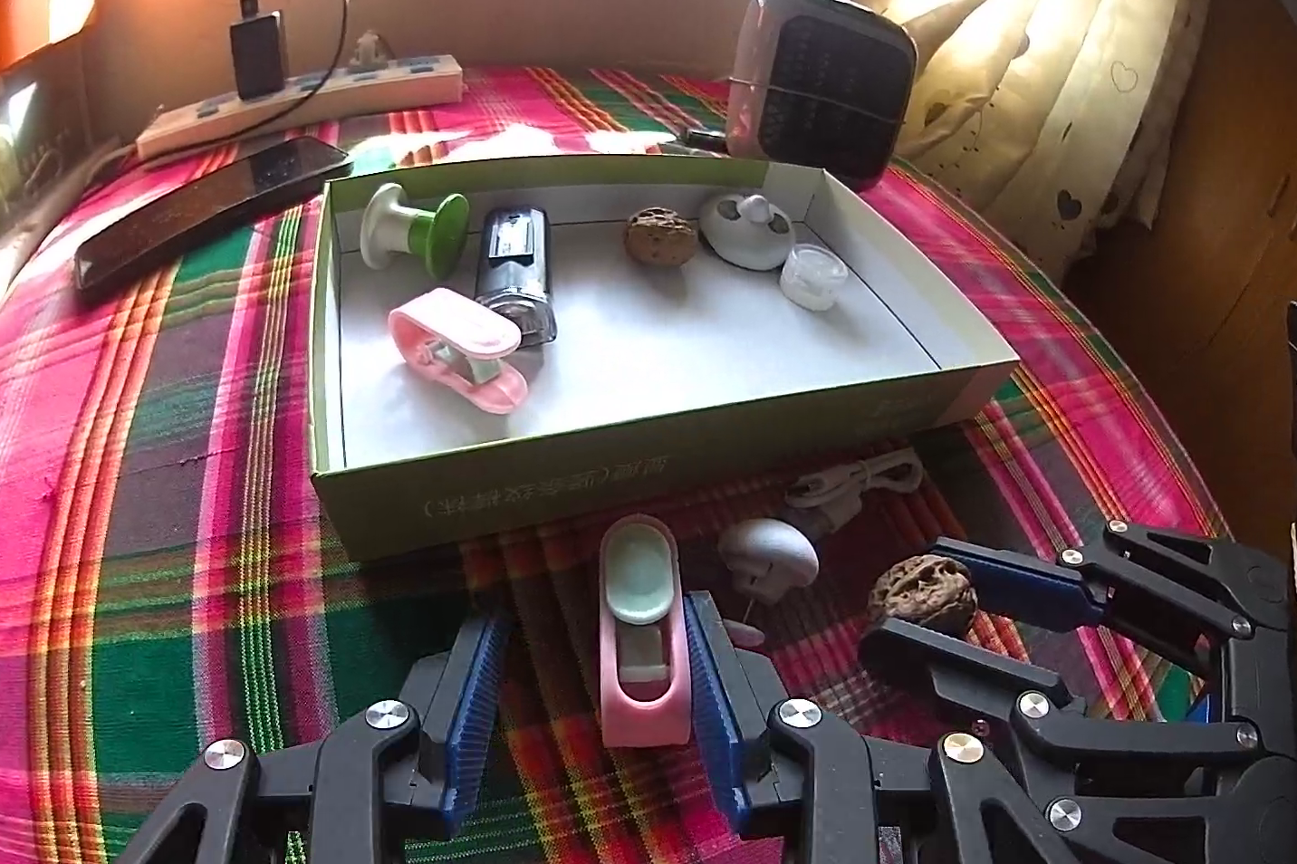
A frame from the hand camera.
Which would a tape measure from the camera show a bigger reading for, the pink clip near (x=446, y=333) or the white power strip? Answer: The white power strip
Switching sharp focus from the black phone to the pink clip, should the focus distance move farther or nearer? Answer: Nearer
If you slide a sheet of paper down over the printed photo from its top edge, which of the pink clip or the white power strip gets hidden first? Answer: The white power strip
